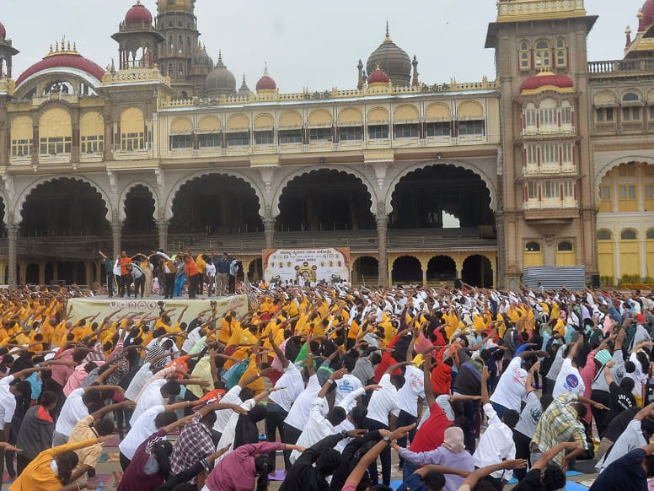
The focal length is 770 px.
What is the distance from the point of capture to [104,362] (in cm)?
973

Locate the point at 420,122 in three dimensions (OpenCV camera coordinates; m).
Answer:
(4.46, -6.08, 39.29)

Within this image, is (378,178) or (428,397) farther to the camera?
(378,178)

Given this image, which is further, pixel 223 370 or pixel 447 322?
pixel 447 322

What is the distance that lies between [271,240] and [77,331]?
84.8 feet

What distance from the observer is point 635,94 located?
3870cm

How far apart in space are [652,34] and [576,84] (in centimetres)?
746

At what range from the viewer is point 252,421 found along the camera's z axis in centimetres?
699

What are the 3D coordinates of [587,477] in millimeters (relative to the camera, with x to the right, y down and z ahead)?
(3113, 2825, 10138)

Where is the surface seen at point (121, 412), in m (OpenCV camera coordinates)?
(-2.83, 2.30, 10.42)

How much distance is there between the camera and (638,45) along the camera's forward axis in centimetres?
4644

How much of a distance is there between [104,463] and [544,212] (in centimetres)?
2972

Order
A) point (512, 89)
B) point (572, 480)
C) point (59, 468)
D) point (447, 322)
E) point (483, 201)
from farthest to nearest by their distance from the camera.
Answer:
point (483, 201), point (512, 89), point (447, 322), point (572, 480), point (59, 468)

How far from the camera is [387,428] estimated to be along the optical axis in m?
8.08

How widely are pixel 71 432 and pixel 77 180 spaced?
128 feet

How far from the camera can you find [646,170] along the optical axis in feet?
129

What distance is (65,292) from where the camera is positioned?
89.4ft

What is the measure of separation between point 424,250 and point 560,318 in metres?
22.2

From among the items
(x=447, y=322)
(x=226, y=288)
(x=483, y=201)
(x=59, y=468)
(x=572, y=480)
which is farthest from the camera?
(x=483, y=201)

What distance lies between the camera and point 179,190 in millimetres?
44928

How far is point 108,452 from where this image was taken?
447 inches

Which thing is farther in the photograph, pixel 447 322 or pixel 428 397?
pixel 447 322

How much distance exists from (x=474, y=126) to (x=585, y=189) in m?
5.76
